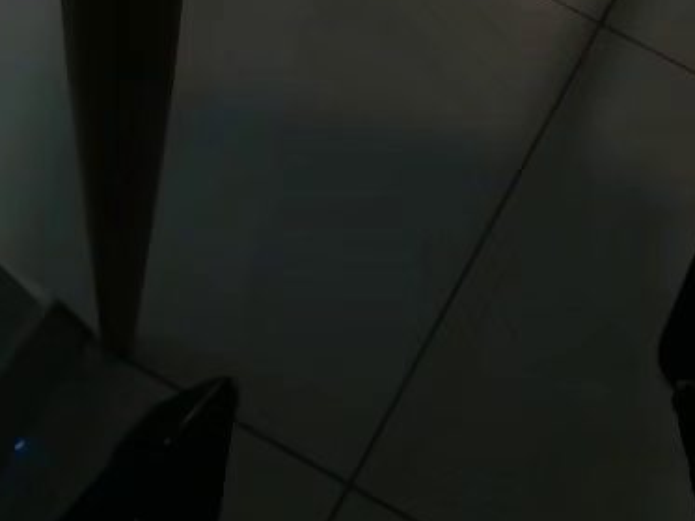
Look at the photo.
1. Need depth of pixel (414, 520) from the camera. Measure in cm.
Pixel (414, 520) sits about 64.4 centimetres away.
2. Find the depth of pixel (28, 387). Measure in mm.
635 millimetres.
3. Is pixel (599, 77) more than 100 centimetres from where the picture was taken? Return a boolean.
False
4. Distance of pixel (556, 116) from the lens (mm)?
Maybe 824 millimetres.
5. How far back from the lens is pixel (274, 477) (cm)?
I'd estimate 65.4 centimetres.
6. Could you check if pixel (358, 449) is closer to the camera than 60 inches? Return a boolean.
True
